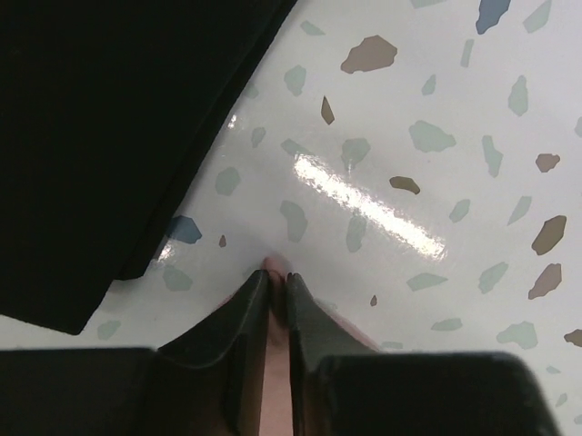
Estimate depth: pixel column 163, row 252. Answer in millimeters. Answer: About 147 millimeters
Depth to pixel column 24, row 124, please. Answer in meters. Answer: About 0.106 meters
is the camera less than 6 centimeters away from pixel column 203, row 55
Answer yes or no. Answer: No
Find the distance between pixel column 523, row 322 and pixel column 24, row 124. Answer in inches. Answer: About 8.6 inches
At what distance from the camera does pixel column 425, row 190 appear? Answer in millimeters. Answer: About 152 millimeters
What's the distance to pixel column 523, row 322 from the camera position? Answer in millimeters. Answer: About 170 millimeters
